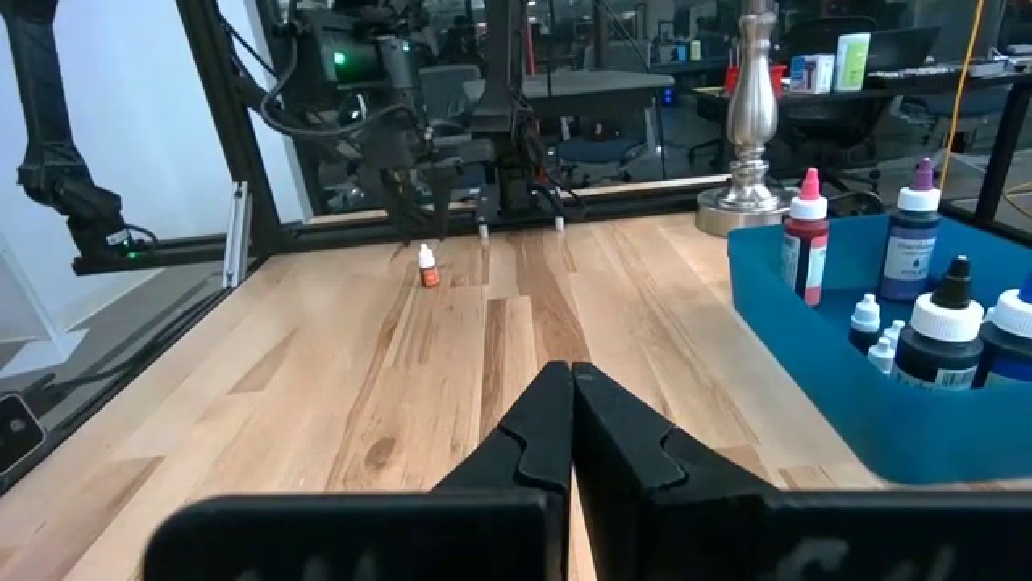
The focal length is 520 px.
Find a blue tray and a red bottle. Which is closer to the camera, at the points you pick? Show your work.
Blue tray: at (929, 436), depth ≈ 25.9 cm
Red bottle: at (803, 247), depth ≈ 43.8 cm
Compare the depths: 25.9 < 43.8
Answer: blue tray
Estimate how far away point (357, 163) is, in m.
0.52
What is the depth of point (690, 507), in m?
0.05
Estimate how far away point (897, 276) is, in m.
0.45
